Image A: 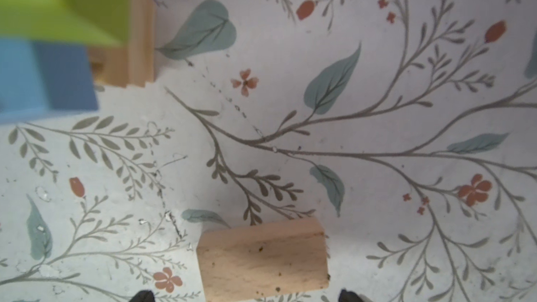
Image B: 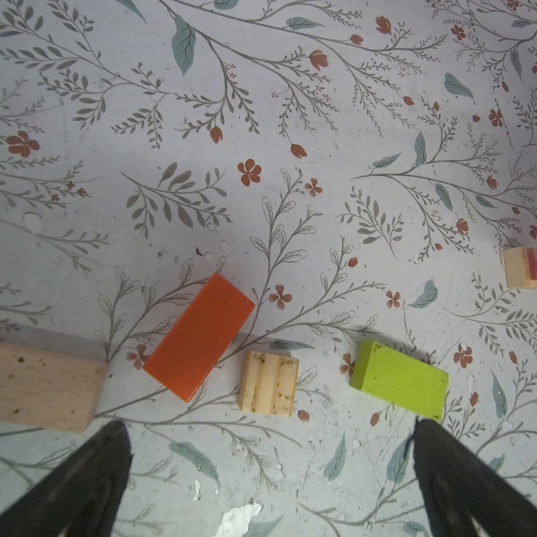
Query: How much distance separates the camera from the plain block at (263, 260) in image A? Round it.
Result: The camera sees the plain block at (263, 260) in image A at a depth of 11 centimetres.
